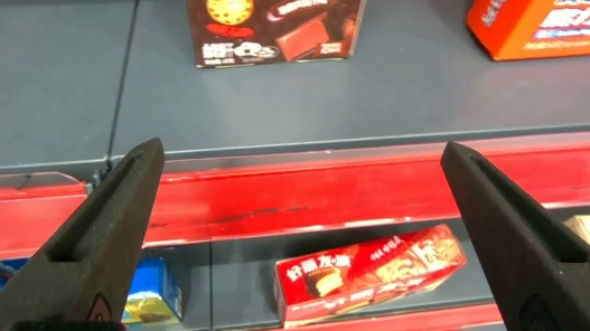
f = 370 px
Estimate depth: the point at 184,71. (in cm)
20.9

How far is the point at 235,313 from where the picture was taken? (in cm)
53.1

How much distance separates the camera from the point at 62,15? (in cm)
23.2

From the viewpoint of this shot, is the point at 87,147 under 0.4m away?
Yes.

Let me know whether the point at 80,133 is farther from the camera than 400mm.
No.

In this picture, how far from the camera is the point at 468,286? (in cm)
57.4

